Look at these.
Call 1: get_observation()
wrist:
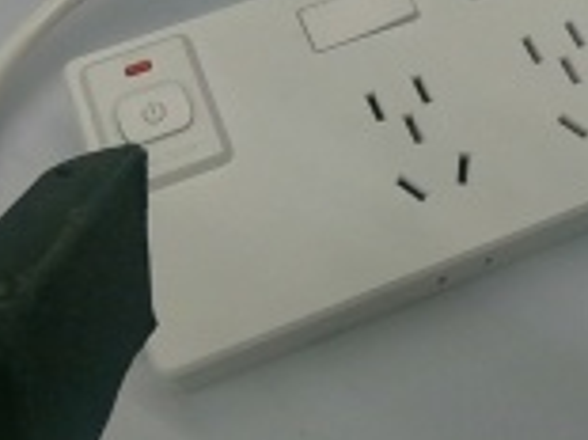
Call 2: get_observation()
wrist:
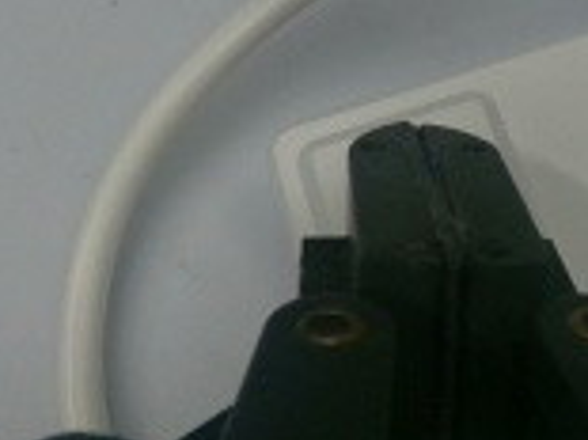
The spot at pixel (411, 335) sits 0.079 metres from the camera.
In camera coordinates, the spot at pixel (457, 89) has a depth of 0.120 metres.
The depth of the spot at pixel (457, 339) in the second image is 0.079 metres.
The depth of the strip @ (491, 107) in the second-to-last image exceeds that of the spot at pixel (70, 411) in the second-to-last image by 0.123 metres.
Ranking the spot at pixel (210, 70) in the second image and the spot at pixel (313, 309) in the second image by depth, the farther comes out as the spot at pixel (210, 70) in the second image.
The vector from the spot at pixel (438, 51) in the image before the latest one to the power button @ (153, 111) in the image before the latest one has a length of 0.074 metres.
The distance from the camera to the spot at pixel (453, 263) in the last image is 0.078 metres.
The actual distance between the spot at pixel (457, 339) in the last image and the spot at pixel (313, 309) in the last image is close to 0.014 metres.
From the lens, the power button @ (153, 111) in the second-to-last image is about 0.205 metres away.
